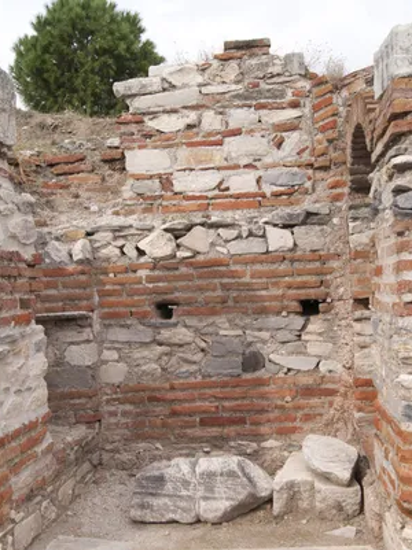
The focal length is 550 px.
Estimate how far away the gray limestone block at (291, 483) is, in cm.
340.0
